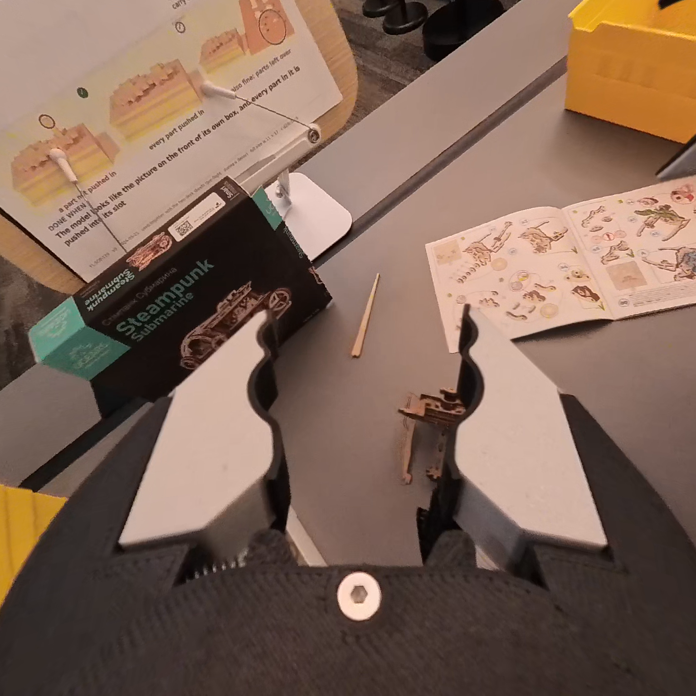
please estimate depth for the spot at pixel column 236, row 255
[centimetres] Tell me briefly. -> Maybe 30.1 cm.
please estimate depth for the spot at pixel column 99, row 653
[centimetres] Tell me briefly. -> Maybe 4.8 cm.
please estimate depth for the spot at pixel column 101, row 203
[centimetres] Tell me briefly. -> Maybe 30.8 cm.
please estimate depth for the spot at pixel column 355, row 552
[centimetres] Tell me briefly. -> Maybe 30.9 cm.
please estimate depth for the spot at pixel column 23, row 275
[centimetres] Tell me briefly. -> Maybe 202.3 cm.
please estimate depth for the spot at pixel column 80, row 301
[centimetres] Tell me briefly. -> Maybe 27.8 cm.
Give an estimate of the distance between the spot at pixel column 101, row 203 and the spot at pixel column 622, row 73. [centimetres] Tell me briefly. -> Approximately 51.4 cm.
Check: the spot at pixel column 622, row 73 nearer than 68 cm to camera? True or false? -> true
